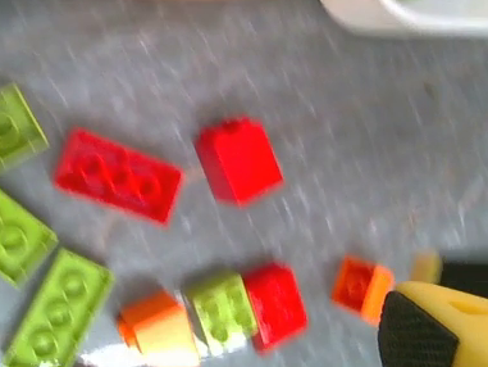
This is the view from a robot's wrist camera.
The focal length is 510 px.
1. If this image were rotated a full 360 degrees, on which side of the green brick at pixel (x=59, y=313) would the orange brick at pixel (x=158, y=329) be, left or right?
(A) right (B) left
A
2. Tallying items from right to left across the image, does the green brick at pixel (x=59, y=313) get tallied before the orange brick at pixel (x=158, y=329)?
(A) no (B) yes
A
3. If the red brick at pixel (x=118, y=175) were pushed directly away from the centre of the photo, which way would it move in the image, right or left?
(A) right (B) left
B
